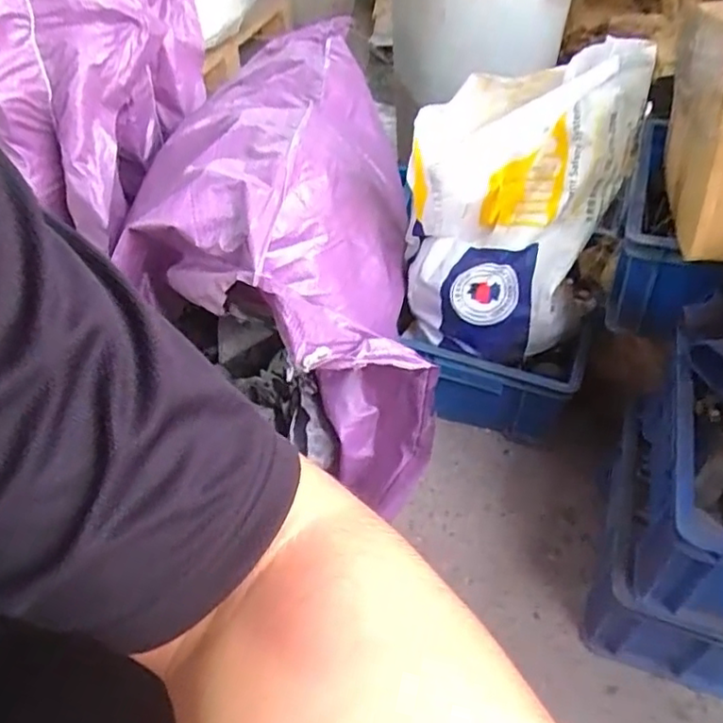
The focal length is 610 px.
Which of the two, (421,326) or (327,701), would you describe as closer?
(327,701)

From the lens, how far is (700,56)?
605mm

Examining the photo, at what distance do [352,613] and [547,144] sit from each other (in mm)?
641

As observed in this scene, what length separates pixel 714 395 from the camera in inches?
25.74

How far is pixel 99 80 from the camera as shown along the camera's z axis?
82.2 cm

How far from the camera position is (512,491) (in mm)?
873

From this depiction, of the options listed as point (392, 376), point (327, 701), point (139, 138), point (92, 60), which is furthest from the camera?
point (139, 138)

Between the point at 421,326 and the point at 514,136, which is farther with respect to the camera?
the point at 421,326

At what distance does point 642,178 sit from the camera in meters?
0.718

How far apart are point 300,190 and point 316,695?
55.8 centimetres

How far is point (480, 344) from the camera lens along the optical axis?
843 millimetres

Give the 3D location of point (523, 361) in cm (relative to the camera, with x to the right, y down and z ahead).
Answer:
(22.6, 0.1, 85.6)

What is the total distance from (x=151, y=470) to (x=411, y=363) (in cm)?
43.3

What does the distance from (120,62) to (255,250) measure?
0.451m

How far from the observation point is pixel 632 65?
65.7 centimetres

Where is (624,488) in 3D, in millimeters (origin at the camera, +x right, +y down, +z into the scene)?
(336, 162, 784)

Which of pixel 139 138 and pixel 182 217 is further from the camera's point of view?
pixel 139 138

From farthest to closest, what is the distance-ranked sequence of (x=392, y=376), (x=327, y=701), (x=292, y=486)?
(x=392, y=376) > (x=292, y=486) > (x=327, y=701)

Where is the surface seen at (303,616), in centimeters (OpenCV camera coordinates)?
(-1.8, 8.0, 19.3)

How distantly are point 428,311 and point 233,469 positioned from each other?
689mm

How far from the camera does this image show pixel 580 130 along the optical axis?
694 mm

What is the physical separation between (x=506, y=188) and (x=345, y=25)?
658mm

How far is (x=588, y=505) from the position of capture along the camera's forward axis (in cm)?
81.0
